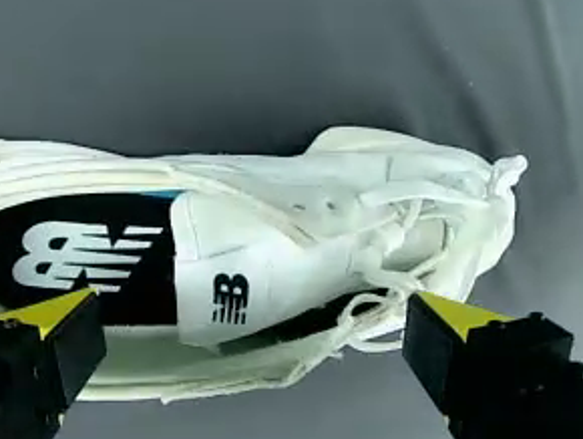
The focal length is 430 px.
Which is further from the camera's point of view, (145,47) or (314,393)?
(314,393)

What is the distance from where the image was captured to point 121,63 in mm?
176

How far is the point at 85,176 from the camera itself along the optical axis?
0.115 m

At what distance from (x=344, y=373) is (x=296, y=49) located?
0.196 metres

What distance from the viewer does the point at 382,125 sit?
234 mm

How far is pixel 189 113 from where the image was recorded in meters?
0.193

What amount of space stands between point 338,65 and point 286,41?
0.107 feet

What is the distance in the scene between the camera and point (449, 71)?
24.7 centimetres

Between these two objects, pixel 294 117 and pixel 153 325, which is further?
pixel 294 117

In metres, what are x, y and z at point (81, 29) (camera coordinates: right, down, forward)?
(-0.099, -0.086, 0.165)

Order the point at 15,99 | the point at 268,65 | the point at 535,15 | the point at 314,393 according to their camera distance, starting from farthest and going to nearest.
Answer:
the point at 535,15
the point at 314,393
the point at 268,65
the point at 15,99

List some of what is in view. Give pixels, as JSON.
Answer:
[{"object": "sneaker", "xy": [246, 222]}]

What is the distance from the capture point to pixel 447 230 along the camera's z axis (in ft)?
0.640

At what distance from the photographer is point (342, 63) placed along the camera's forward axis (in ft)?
0.716

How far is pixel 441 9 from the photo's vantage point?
0.238 metres

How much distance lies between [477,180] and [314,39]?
11.2 cm

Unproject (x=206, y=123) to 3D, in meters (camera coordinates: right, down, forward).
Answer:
(-0.041, -0.046, 0.197)

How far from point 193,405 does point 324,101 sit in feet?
0.608
